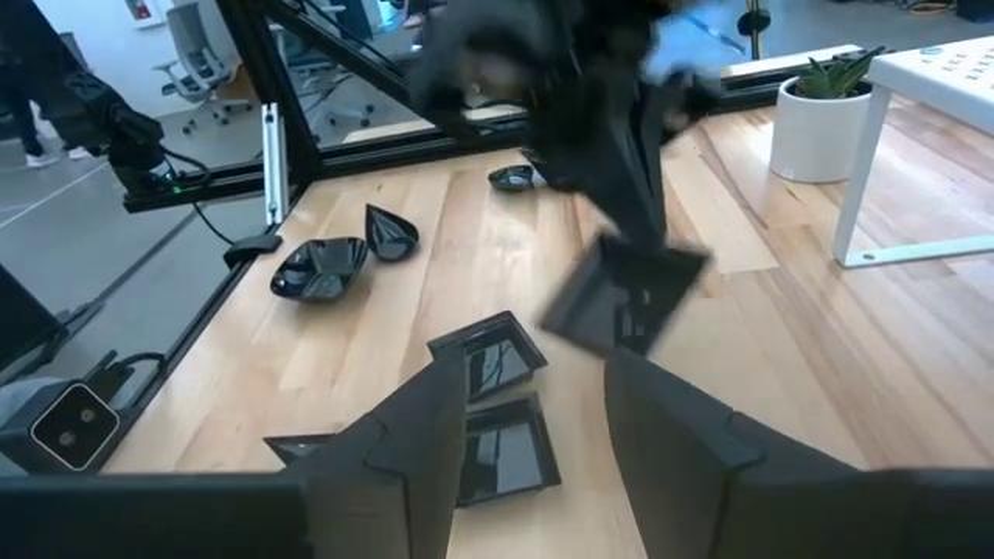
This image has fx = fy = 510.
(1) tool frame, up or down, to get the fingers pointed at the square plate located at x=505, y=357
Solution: Down.
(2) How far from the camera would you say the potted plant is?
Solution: 16.4 inches.
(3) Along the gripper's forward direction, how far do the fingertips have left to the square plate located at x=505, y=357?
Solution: 7.5 inches.
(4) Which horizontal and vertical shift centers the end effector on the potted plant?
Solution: 10.5 inches right, 2.1 inches up.
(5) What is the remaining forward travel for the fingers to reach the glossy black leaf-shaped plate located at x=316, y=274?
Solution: 12.6 inches.
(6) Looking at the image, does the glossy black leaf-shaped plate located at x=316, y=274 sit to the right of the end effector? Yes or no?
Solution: No.
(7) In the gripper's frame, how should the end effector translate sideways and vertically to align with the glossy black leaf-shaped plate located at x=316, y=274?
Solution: 6.6 inches left, 3.6 inches down.
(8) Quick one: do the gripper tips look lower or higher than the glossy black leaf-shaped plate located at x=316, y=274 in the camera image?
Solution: Lower.
